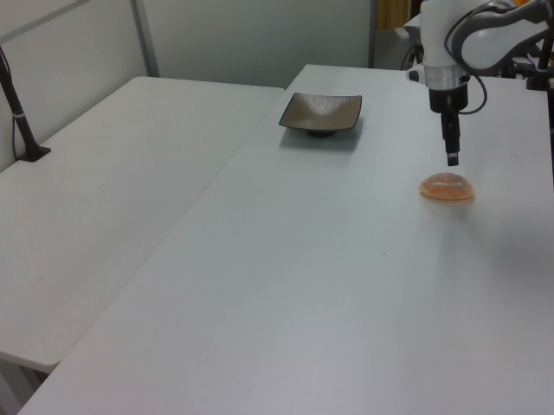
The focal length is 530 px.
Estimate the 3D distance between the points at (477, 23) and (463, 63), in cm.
6.8
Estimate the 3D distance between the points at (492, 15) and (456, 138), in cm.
25.5
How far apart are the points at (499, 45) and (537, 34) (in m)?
0.06
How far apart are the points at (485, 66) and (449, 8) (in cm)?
14.1
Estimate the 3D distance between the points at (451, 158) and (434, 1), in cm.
32.0
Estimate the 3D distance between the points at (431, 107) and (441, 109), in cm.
2.9
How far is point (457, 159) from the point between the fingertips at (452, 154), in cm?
5.1
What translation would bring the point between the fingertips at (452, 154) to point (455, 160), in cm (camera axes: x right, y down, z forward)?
-1.1, 1.8, -5.4
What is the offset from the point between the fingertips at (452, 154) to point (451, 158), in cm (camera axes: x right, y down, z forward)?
-2.0, 1.5, -5.4
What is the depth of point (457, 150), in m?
1.07
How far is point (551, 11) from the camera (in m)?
0.82
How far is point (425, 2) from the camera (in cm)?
97.8
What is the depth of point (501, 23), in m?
0.86
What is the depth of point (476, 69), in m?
0.91
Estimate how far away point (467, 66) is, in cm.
91.2
